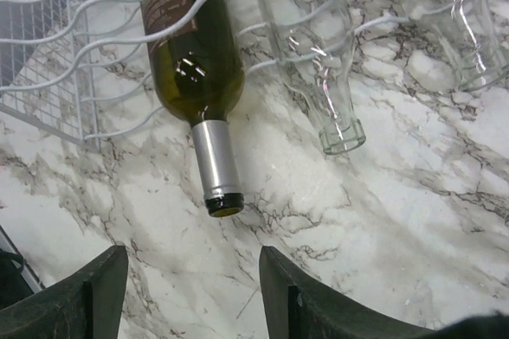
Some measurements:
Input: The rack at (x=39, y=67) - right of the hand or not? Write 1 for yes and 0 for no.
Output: 0
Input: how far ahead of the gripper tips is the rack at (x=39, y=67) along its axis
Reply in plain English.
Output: Close to 33.5 centimetres.
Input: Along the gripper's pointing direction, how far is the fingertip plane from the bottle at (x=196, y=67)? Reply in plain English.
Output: The bottle at (x=196, y=67) is 17.7 centimetres ahead.
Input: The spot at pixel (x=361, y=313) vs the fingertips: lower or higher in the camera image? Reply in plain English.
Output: In the camera image, the spot at pixel (x=361, y=313) appears lower than the fingertips.
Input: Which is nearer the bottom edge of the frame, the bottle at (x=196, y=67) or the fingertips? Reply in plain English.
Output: The fingertips are nearer the bottom of the frame than the bottle at (x=196, y=67).
